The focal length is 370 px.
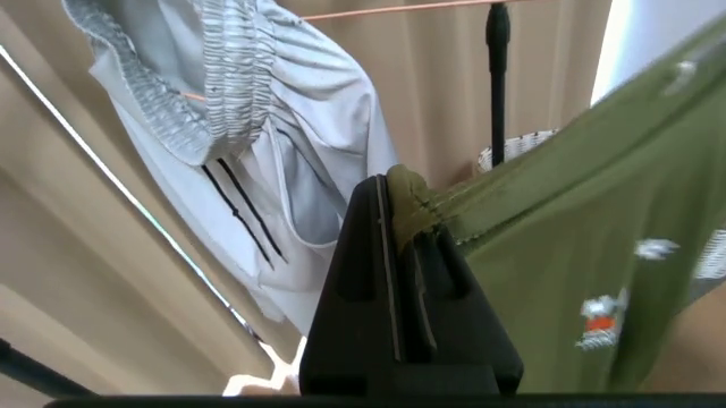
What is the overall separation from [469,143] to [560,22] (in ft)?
1.16

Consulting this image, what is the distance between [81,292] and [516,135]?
102.7 cm

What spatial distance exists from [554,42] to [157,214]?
3.125 feet

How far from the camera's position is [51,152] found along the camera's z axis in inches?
18.90

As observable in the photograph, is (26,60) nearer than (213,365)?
Yes

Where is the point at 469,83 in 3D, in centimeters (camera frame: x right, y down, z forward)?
(24.1, -27.0, 81.7)

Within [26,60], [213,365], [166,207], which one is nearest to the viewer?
[26,60]

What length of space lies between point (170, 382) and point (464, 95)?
90.6 cm

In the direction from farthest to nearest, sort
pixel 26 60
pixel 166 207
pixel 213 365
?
pixel 213 365
pixel 166 207
pixel 26 60

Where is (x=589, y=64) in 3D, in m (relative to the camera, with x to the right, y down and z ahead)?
(0.634, -0.390, 1.013)

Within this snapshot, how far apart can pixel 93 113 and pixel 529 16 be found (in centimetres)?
84.9

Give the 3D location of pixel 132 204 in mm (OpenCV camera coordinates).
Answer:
(-361, 0, 579)

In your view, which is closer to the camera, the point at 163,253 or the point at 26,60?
the point at 26,60

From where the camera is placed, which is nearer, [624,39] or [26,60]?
[26,60]

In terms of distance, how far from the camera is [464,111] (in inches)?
33.51

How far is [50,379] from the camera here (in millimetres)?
407

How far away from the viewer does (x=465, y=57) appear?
2.540ft

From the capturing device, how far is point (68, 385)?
425mm

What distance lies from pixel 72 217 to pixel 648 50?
138.7 cm

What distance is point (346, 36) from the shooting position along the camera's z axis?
62.2 cm

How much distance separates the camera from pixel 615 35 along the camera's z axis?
3.334 ft

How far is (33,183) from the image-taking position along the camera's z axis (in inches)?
19.14

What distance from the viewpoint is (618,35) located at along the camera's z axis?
1.02 metres
